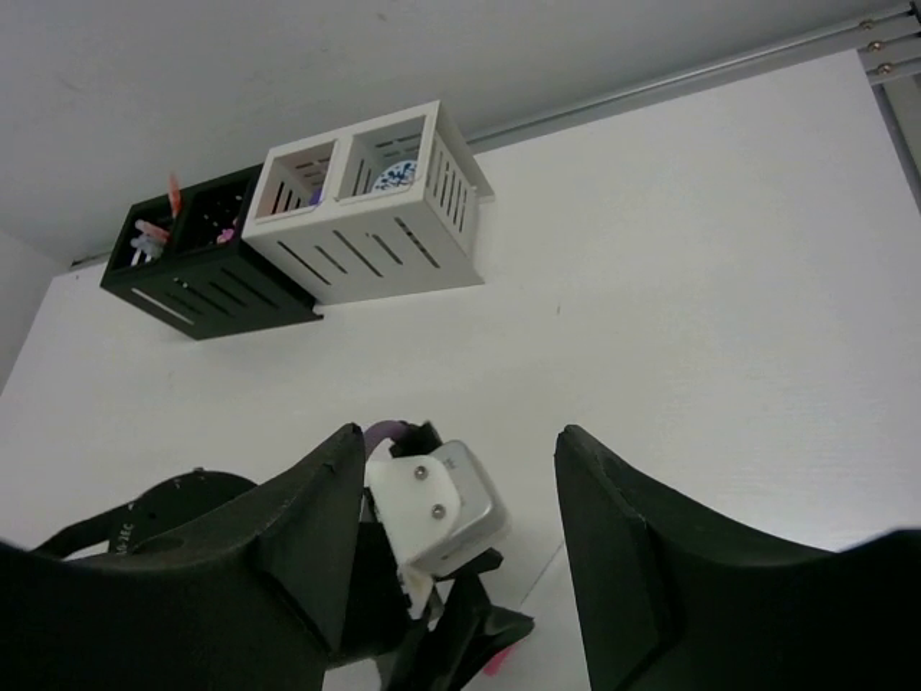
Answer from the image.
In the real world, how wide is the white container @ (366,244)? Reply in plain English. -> 16.1cm, roughly.
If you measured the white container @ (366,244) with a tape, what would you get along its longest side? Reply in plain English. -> 23.7cm, roughly.
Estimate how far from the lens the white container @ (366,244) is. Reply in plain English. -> Somewhere near 49.8cm.
